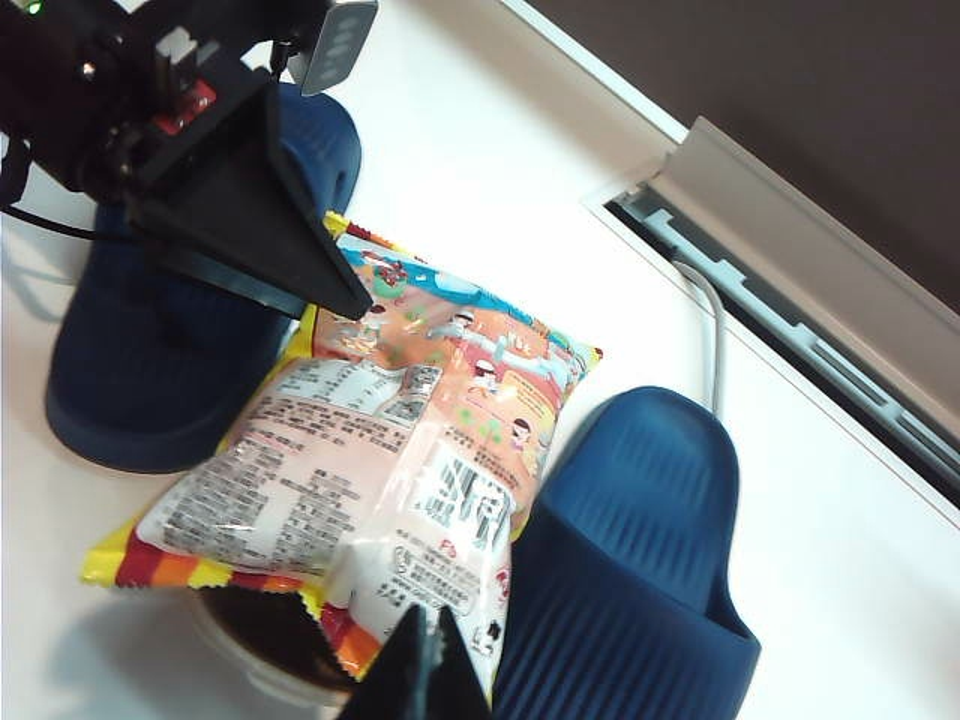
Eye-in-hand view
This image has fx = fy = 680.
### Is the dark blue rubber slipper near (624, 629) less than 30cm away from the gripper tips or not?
Yep.

